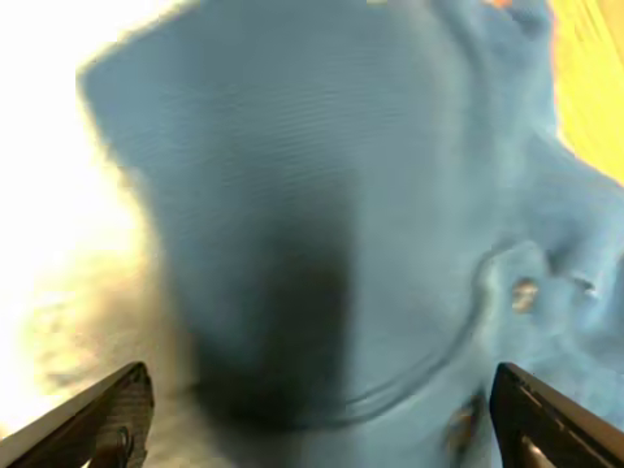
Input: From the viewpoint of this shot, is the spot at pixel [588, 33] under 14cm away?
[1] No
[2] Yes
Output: [1] No
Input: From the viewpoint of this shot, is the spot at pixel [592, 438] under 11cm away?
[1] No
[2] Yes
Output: [2] Yes
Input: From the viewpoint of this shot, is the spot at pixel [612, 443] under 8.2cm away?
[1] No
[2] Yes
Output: [2] Yes
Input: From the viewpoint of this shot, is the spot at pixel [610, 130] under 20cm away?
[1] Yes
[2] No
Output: [2] No
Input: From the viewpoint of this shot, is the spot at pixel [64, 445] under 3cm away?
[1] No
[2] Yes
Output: [1] No
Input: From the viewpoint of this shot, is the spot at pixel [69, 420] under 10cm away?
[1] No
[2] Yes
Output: [2] Yes
